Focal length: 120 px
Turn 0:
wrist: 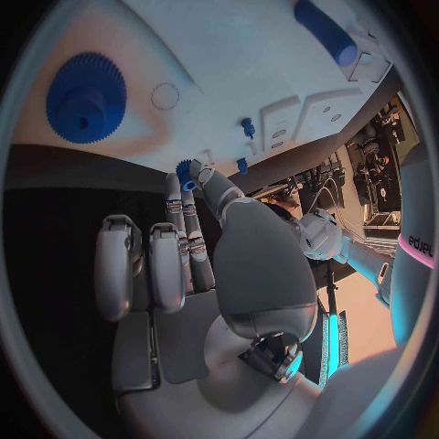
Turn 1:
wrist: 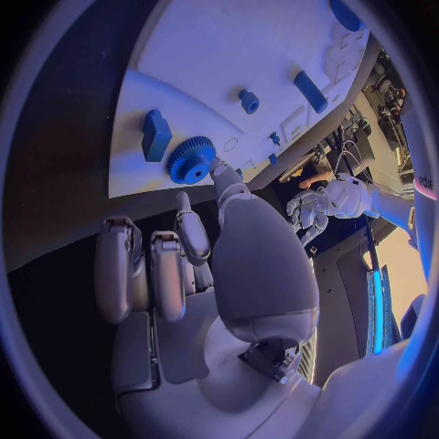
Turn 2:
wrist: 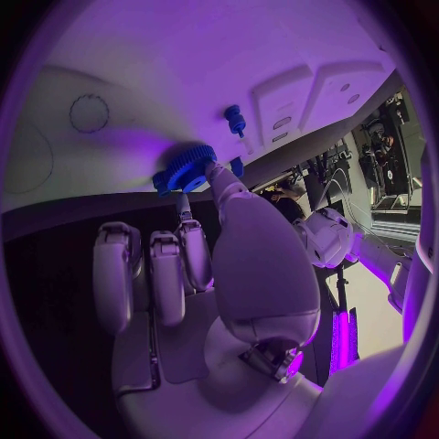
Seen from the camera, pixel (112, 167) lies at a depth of 8.2 cm.
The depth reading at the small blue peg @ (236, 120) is 8.7 cm.
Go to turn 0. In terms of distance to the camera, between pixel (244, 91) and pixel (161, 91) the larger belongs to pixel (244, 91).
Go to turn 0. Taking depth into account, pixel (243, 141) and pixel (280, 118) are 6.7 cm apart.
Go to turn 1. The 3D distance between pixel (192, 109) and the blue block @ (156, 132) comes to 4.5 cm.
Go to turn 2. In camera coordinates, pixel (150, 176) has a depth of 13.2 cm.
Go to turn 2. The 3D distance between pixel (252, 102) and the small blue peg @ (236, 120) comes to 2.2 cm.
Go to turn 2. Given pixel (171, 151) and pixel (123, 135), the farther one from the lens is pixel (171, 151).
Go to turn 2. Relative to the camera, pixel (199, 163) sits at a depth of 12.1 cm.
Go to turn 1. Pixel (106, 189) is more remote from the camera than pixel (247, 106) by 2.7 cm.
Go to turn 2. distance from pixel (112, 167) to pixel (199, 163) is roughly 8.5 cm
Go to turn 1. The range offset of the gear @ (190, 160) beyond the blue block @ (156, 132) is 6.2 cm.
